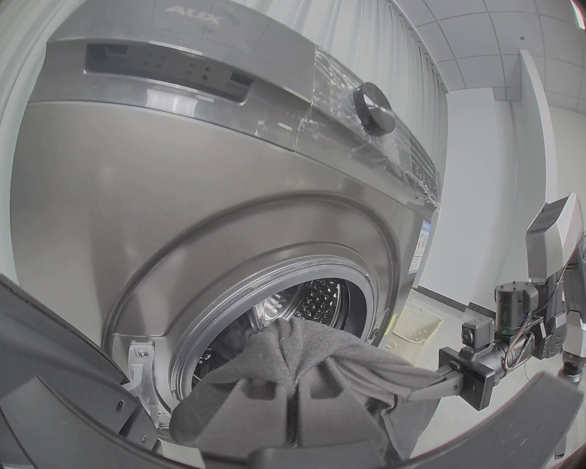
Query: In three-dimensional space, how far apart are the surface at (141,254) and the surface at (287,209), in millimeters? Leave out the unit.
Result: 117
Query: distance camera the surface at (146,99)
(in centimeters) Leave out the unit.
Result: 7.4
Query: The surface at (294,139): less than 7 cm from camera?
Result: Nope.
